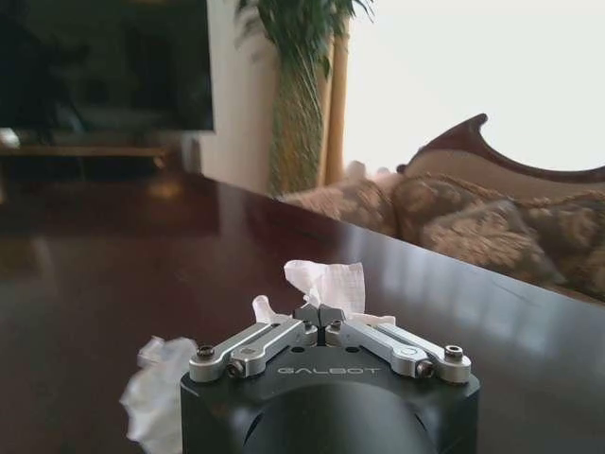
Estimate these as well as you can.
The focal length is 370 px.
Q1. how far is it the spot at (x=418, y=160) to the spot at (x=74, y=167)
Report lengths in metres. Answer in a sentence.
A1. My estimate is 1.92 m.

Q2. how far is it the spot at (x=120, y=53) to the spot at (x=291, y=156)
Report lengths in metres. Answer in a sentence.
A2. My estimate is 1.12 m.

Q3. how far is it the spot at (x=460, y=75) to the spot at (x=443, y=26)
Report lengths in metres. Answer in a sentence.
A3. My estimate is 0.28 m.

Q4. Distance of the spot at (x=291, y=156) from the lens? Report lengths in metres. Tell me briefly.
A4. Approximately 2.09 m.

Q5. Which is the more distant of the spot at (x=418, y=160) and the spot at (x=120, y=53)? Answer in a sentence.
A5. That would be the spot at (x=120, y=53).

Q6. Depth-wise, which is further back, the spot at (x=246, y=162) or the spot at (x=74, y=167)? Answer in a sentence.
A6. It's the spot at (x=246, y=162).

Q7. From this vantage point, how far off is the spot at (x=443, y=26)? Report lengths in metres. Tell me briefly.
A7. Approximately 1.99 m.

